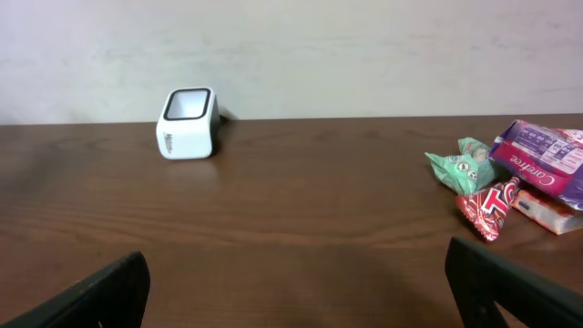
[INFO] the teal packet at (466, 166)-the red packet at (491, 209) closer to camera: red packet
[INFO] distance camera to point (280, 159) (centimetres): 48.2
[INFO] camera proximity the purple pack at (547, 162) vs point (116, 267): point (116, 267)
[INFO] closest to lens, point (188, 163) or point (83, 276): point (83, 276)
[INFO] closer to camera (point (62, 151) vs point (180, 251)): point (180, 251)
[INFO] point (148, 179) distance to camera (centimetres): 45.4
